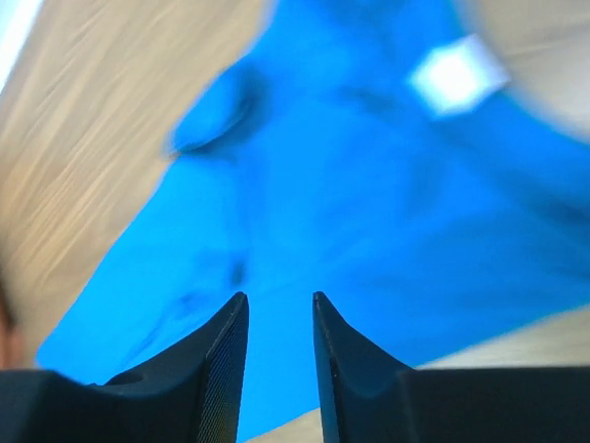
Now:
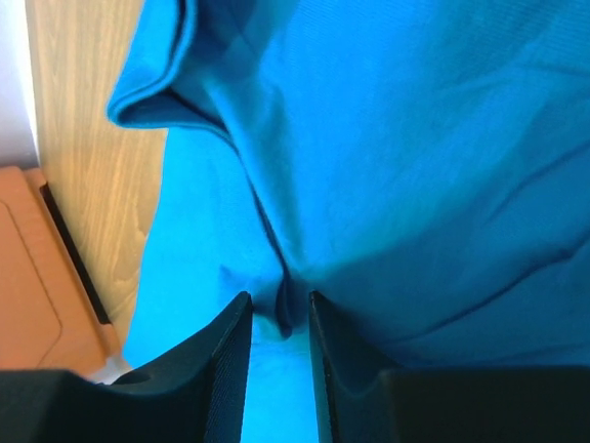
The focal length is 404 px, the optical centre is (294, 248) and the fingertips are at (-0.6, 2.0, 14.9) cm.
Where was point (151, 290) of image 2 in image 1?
[95, 293]
